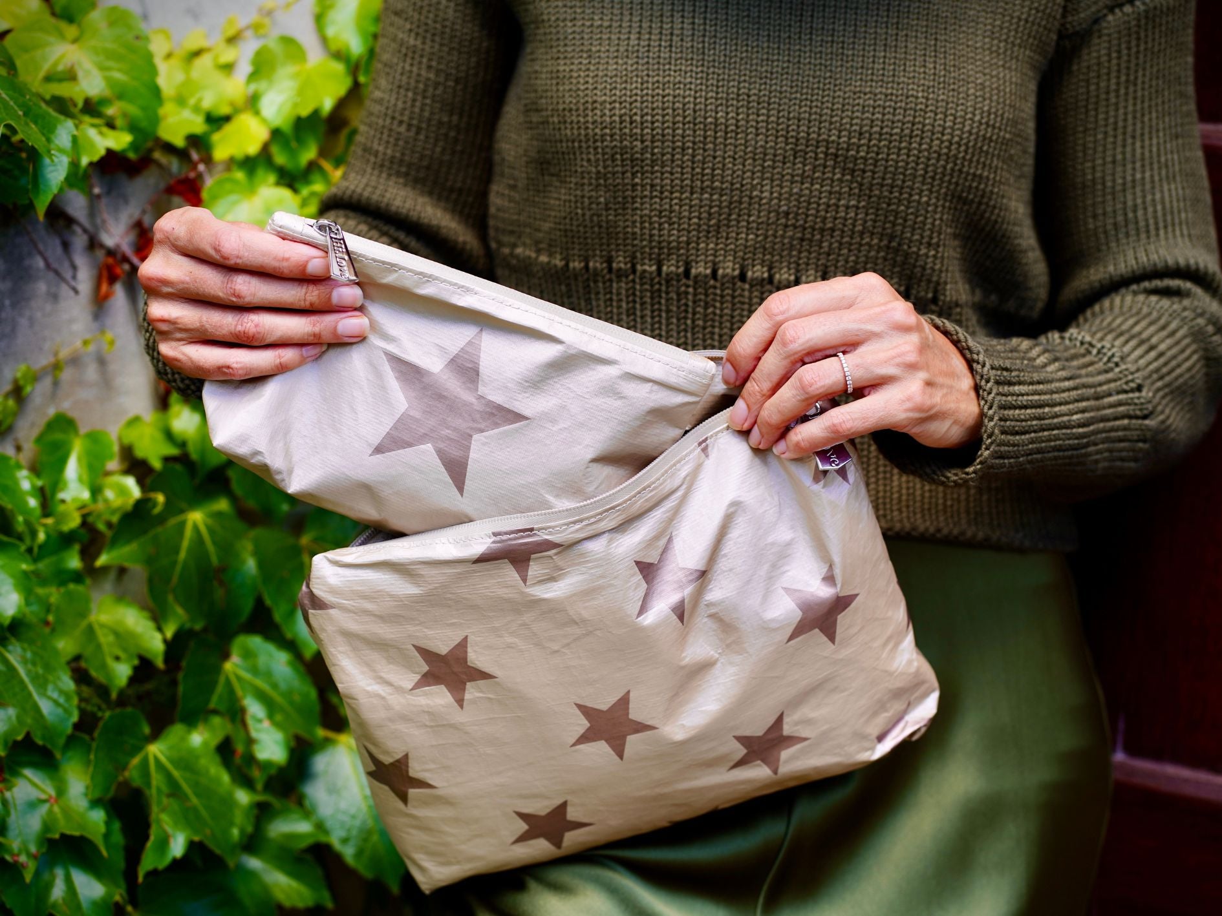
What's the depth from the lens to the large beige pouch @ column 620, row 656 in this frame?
Roughly 56.1 centimeters.
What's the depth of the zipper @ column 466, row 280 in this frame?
Roughly 52.8 centimeters.
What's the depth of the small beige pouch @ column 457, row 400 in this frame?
Roughly 54.2 centimeters.
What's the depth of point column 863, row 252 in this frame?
Roughly 69.0 centimeters.
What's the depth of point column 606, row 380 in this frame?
Roughly 53.4 centimeters.
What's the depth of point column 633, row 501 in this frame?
Roughly 54.2 centimeters.
